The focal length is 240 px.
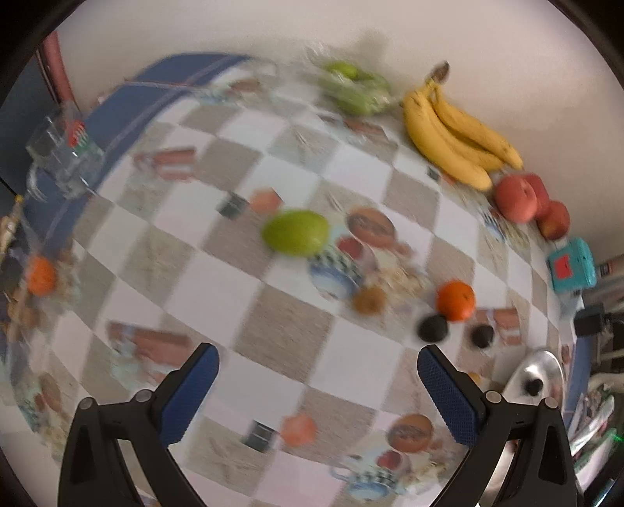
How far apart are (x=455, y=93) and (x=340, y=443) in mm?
497

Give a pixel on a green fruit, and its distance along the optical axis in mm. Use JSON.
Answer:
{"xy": [295, 233], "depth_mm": 177}

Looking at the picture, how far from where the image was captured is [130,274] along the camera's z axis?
17.4 centimetres

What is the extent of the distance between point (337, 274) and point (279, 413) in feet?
0.415

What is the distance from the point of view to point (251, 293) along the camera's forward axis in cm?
19.0

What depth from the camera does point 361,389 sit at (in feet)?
0.595

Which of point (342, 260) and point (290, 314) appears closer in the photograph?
point (290, 314)

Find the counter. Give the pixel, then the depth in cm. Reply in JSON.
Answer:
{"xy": [203, 284], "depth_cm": 18.6}

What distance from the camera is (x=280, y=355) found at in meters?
0.180

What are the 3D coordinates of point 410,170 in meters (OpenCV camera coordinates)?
(0.116, -0.128, 0.258)

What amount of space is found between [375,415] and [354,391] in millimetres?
31

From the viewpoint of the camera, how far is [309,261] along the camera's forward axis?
0.207 meters

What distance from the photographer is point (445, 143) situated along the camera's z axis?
251 mm

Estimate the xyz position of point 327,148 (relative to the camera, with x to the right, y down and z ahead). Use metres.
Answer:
(0.013, -0.143, 0.245)

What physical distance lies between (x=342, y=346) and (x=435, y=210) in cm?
18.5

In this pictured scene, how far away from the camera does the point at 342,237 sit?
21.9 centimetres

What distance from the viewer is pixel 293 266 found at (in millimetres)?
203

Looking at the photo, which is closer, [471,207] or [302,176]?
[302,176]
